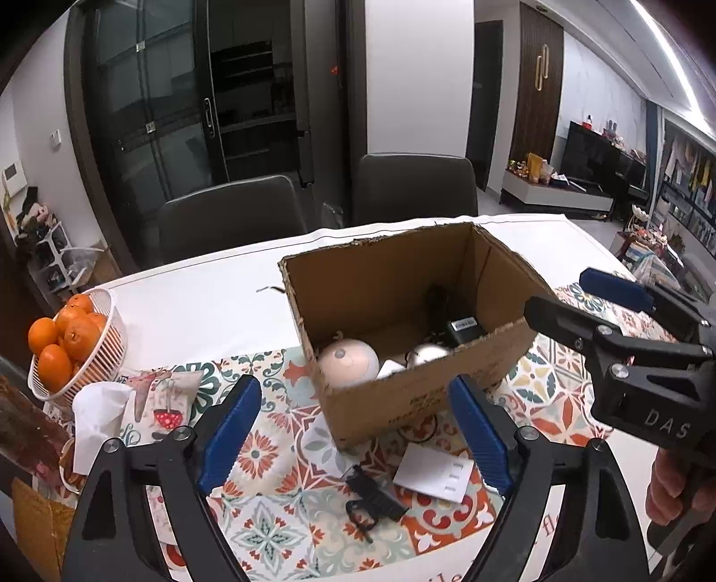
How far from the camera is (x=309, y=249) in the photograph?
54.1 cm

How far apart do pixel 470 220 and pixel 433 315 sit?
0.406m

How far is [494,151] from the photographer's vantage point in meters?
2.338

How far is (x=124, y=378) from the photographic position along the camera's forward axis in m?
0.251

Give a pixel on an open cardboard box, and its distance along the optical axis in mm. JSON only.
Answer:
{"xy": [430, 394], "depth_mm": 221}

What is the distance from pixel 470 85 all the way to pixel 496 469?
1665 millimetres

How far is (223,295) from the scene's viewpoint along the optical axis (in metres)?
0.447

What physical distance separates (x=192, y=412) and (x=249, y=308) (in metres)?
0.192

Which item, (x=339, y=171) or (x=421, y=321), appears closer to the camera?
(x=421, y=321)

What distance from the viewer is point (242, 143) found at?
2.526 metres

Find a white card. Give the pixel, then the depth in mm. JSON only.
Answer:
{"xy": [434, 472], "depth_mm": 229}

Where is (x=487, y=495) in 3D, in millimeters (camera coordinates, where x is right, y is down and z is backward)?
(141, 203, -215)

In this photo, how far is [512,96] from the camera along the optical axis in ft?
5.713

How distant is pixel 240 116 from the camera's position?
7.728ft

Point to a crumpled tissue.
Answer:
(96, 414)

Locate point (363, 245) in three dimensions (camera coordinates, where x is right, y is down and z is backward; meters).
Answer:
(0.009, -0.059, -0.271)

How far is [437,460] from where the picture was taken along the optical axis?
23.9cm

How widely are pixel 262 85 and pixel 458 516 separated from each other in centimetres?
347.4

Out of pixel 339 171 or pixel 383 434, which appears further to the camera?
pixel 339 171

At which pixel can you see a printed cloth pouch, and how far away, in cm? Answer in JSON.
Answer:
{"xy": [161, 394], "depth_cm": 24.6}

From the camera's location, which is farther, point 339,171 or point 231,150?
point 231,150
